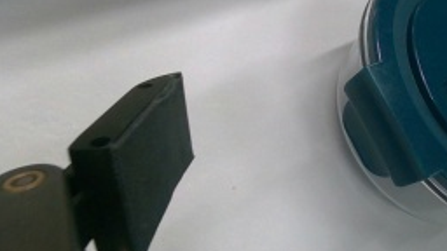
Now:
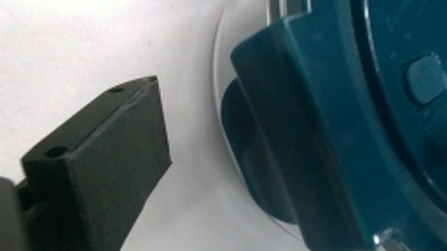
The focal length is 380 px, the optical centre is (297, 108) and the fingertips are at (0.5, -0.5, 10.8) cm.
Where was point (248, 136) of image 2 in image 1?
[357, 129]
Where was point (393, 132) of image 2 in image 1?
[441, 121]
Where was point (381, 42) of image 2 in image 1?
[429, 73]
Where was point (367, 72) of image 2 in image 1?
[421, 89]
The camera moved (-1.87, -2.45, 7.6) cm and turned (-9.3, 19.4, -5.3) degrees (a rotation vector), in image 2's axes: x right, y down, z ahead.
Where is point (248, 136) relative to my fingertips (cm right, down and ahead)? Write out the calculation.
Match in image 1: (357, 129)
Lens distortion: small
With the camera's turn undone = (357, 129) rotated by (9.3, -19.4, 5.3) degrees = (228, 66)
Shift in y = 66 - 136 = -70 px
Pixels from centre = 66 - 108 = -42 px
Depth = (focal length * move down - pixels from centre * move ahead) / shift = (380 * (-2.45) - (-42) * 7.6) / (-70) = (-931 - (-319.2)) / (-70) = -611.8 / (-70) = 8.7 cm
Right of the camera = (x - centre x) * depth / focal length = (248 - 297) * 8.7 / 380 = -1.1 cm
Down from the camera = (y - centre y) * depth / focal length = (136 - 108) * 8.7 / 380 = 0.6 cm
From the fingertips = (right, down, depth) - fingertips = (-1.1, 0.6, 8.7) - (0.5, -0.5, 10.8) = (-1.6, 1.1, -2.1) cm
Would closing now pinch that exact spot? yes
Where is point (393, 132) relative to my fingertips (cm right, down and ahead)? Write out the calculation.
Match in image 1: (441, 121)
Lens distortion: small
With the camera's turn undone = (441, 121) rotated by (9.3, -19.4, 5.3) degrees = (307, 66)
Shift in x = 307 - 393 = -86 px
Pixels from centre = 307 - 297 = 10 px
Depth = (focal length * move right - pixels from centre * move ahead) / shift = (380 * (-1.87) - 10 * 7.6) / (-86) = (-710.6 - 76) / (-86) = -786.6 / (-86) = 9.1 cm
Right of the camera = (x - centre x) * depth / focal length = (393 - 297) * 9.1 / 380 = 2.3 cm
Down from the camera = (y - centre y) * depth / focal length = (132 - 108) * 9.1 / 380 = 0.6 cm
From the fingertips = (right, down, depth) - fingertips = (2.3, 0.6, 9.1) - (0.5, -0.5, 10.8) = (1.8, 1.1, -1.7) cm
Would closing now pinch that exact spot? yes
